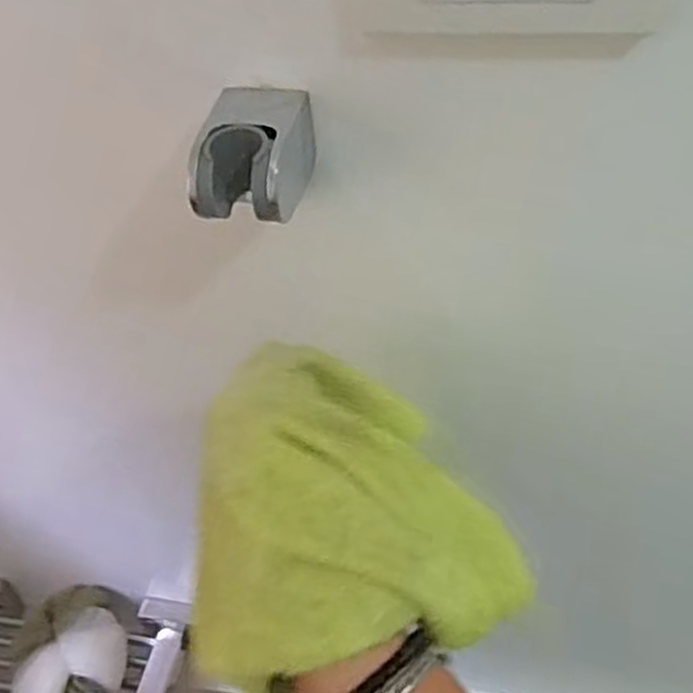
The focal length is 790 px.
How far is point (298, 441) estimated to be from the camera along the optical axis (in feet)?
1.011

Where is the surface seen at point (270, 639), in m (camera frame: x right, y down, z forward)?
(-0.026, 0.102, 0.289)

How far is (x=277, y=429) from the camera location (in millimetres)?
303

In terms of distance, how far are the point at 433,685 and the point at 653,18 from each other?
0.899 feet

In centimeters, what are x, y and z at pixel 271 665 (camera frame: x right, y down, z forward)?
(-2.6, 11.2, 29.0)

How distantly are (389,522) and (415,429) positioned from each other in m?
0.107

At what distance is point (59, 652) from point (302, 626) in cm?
51.4

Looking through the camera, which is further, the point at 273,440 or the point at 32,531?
the point at 32,531

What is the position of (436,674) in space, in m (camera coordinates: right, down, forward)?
(0.035, 0.127, 0.317)

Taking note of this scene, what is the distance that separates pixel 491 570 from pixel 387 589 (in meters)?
0.106

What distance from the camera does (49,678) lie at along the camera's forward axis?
2.331ft

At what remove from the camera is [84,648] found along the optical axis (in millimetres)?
720

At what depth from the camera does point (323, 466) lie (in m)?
0.309

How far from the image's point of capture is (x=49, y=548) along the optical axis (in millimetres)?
763

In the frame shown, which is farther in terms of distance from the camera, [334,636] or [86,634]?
[86,634]

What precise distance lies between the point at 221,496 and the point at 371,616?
0.071 meters

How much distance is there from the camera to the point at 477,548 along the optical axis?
38.1 cm

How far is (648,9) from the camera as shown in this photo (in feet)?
0.984

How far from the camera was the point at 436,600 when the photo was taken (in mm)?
332

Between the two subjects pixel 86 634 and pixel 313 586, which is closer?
pixel 313 586

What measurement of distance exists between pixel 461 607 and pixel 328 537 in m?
0.092
